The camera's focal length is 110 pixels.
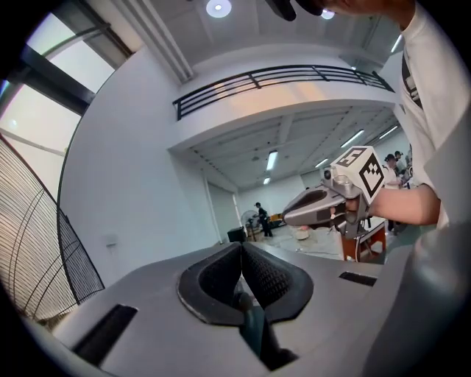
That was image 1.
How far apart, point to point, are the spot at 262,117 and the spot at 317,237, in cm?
My estimate is 350 cm.
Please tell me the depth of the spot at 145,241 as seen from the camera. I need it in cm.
It's 79 cm away.
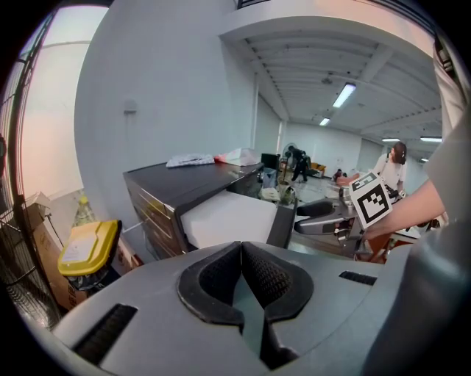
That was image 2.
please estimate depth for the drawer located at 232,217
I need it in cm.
Close to 23 cm.
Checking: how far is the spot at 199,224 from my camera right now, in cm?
Maybe 20 cm.
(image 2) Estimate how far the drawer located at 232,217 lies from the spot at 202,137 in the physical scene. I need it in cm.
approx 111 cm
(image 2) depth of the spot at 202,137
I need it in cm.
I'd say 109 cm.
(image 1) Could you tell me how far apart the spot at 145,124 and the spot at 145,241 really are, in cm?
Roughly 140 cm in a straight line.
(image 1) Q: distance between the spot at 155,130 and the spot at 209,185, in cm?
214 cm
